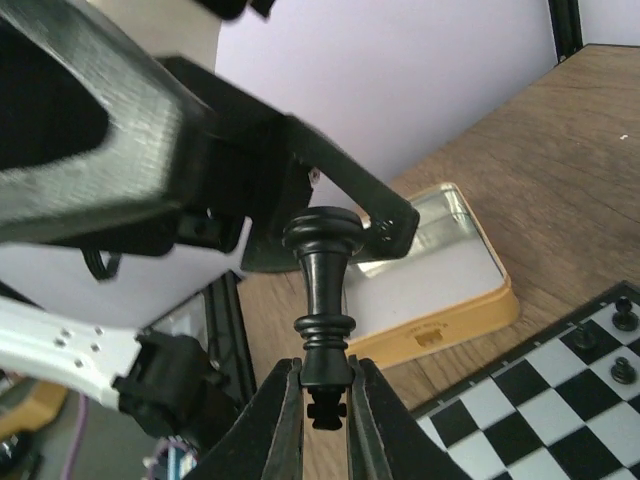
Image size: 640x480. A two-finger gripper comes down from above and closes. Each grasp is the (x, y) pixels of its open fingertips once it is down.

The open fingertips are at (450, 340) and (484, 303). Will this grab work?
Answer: No

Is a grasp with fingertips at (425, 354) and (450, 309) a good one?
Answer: Yes

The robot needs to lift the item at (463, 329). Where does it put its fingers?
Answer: [[476, 279], [521, 256]]

